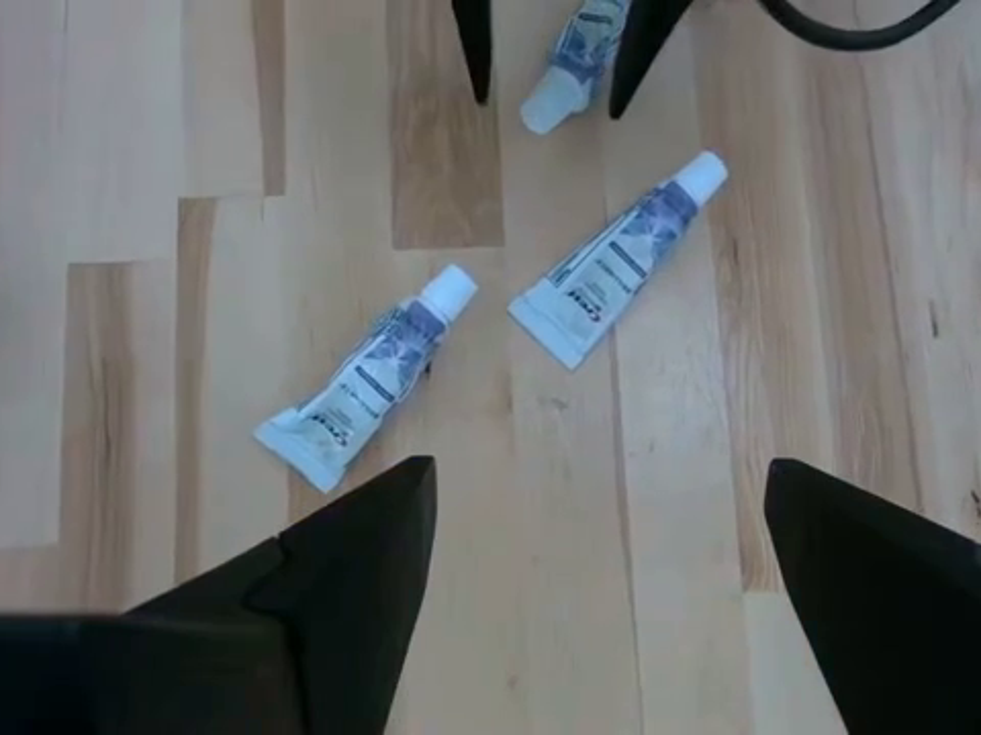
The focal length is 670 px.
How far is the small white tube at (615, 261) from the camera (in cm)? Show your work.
Physical span ≈ 10.2 cm
Endpoints: (538, 339), (718, 160)
Span in the image = √((718 - 538)² + (339 - 160)²) = 254 px
Depth = focal length × physical span / span in the image = 670 × 10.2 / 254 = 26.9 cm
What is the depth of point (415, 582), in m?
0.095
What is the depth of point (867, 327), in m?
0.281
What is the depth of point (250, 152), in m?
0.277
